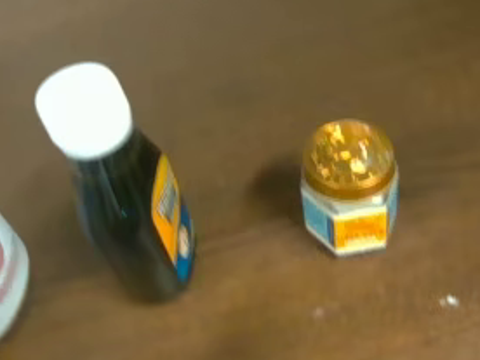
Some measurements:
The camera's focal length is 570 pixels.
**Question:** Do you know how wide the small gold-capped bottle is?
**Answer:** 40 mm.

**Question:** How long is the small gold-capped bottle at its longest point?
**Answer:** 61 mm.

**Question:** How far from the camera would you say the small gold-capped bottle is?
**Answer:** 231 mm.

